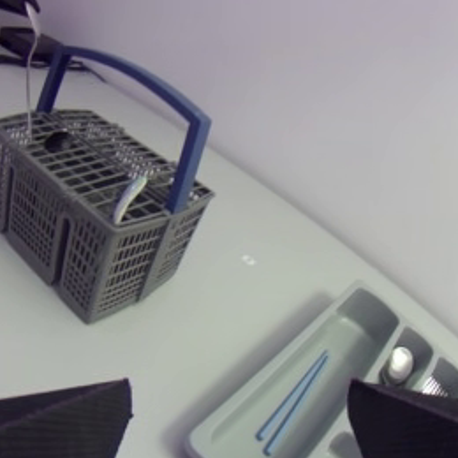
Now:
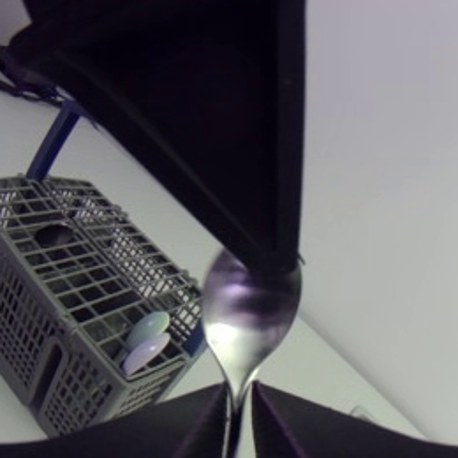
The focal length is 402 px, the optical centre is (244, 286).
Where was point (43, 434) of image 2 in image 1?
[64, 305]
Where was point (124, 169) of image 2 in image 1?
[132, 110]
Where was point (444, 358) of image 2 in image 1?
[449, 242]
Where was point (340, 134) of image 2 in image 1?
[320, 46]
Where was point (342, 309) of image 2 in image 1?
[346, 204]
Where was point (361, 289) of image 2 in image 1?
[361, 184]
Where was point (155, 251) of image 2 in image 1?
[147, 150]
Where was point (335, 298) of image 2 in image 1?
[338, 195]
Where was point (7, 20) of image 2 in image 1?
hidden
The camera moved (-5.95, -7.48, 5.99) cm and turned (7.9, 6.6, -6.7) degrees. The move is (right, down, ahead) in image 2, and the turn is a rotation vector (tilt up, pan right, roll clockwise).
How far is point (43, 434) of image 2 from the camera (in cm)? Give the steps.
In image 1: (64, 305)
Lens distortion: too large to triangulate
Estimated depth: about 27.9 cm
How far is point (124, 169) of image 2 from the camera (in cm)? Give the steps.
In image 1: (132, 110)
Lens distortion: too large to triangulate
Estimated depth: about 79.3 cm
